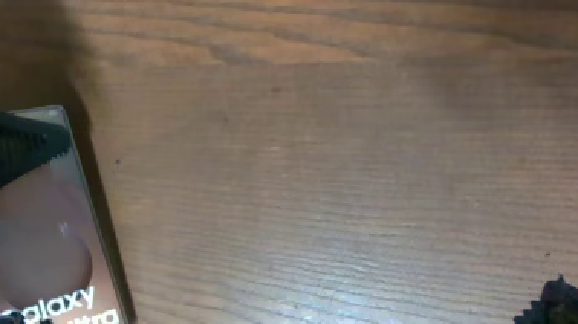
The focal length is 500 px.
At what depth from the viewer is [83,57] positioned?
35.5 cm

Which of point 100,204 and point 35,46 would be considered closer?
point 100,204

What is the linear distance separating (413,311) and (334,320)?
45 millimetres

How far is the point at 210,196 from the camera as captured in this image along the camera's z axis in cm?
31.4

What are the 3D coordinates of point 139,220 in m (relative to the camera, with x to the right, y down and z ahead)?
(-0.100, 0.040, 0.329)

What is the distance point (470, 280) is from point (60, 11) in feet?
1.100

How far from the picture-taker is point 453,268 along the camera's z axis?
266 mm

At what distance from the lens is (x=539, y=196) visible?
0.256 metres

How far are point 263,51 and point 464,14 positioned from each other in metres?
0.117

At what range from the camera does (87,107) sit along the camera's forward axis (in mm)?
350

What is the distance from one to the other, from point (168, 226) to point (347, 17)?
0.173 m

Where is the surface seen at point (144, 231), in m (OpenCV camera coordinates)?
(-0.097, 0.047, 0.328)

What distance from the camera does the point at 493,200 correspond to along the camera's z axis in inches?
10.33

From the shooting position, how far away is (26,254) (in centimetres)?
30.8

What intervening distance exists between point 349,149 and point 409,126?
0.116 feet

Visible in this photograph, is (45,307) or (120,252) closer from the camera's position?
(45,307)

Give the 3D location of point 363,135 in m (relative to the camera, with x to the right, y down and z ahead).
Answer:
(0.042, -0.015, 0.287)

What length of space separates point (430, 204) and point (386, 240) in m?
0.031

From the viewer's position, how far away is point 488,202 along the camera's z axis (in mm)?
263

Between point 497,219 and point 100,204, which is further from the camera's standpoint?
point 100,204

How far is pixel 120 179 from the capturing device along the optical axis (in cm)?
33.7

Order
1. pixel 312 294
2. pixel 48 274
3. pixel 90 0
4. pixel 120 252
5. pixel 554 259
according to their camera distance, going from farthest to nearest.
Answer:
pixel 90 0
pixel 120 252
pixel 48 274
pixel 312 294
pixel 554 259

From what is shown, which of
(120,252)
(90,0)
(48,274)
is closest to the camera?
(48,274)
